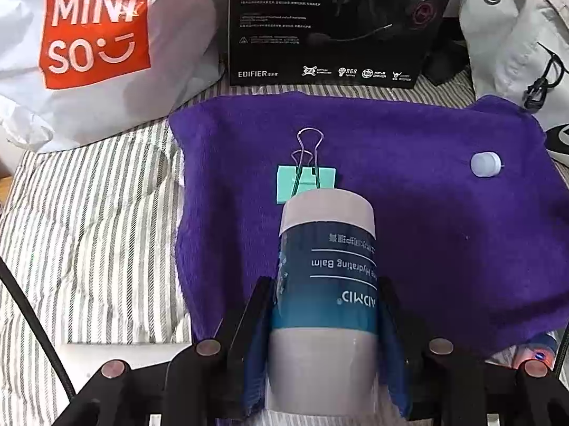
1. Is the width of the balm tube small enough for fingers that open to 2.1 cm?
no
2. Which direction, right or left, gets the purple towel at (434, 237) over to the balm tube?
left
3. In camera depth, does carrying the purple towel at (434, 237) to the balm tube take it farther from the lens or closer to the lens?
closer
